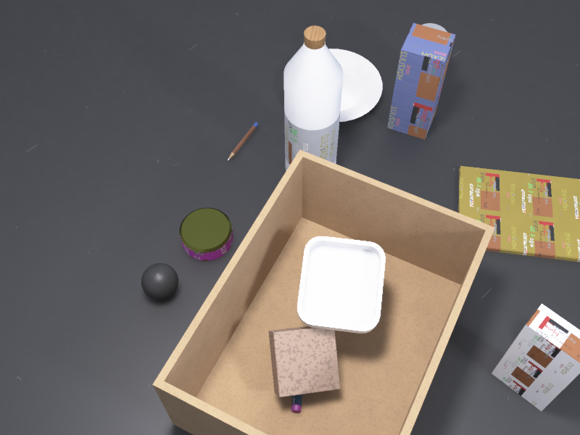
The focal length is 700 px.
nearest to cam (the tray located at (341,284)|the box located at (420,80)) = tray
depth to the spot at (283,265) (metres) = 1.12
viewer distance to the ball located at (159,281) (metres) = 1.05
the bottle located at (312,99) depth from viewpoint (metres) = 1.01
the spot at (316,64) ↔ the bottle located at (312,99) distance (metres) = 0.05
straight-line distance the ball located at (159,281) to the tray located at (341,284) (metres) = 0.28
